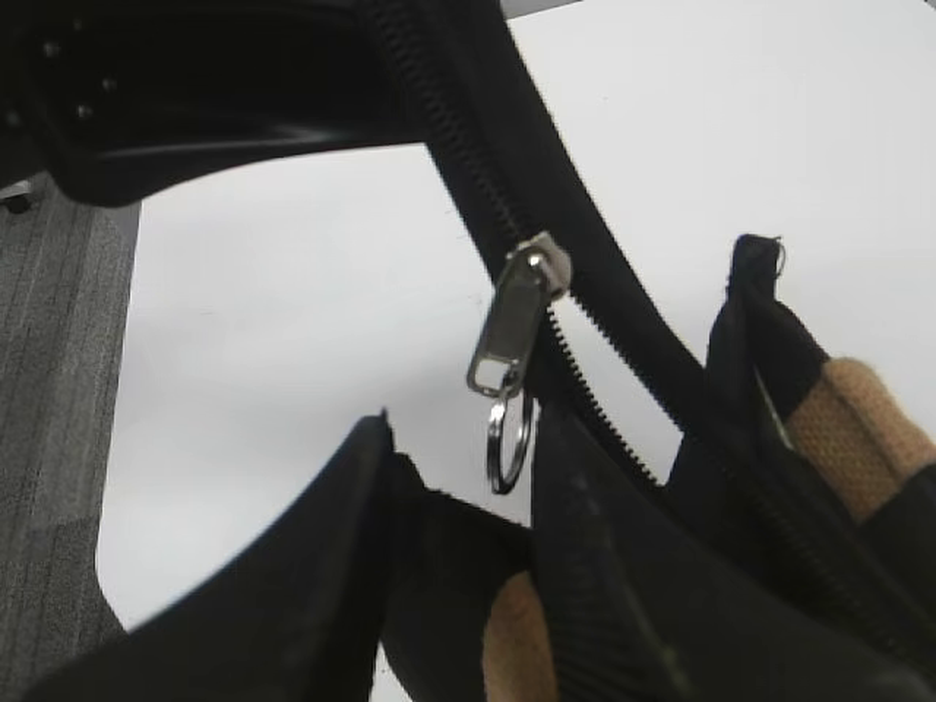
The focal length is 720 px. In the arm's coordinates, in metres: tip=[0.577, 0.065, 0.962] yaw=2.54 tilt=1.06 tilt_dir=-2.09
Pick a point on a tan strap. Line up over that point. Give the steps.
Tan strap: at (863, 424)
Where the gripper would land: (532, 686)
Offset right in the image ≈ 0.074 m
Offset up in the image ≈ 0.013 m
Image right, in the arm's axes = (cos(yaw), sin(yaw)) = (cos(2.54), sin(2.54)) = (-0.824, 0.566)
Image up, in the arm's axes = (-sin(yaw), cos(yaw)) = (-0.566, -0.824)
Move = offset right × image right + offset up × image up = 0.074 × (-0.824, 0.566) + 0.013 × (-0.566, -0.824) = (-0.068, 0.031) m
New position = tip + move = (0.577, 0.065) + (-0.068, 0.031) = (0.509, 0.096) m
Length of the move = √((-0.068)² + 0.031²) = 0.075 m
Already lined up (within 0.02 m)? 0.075 ≥ 0.02, so no
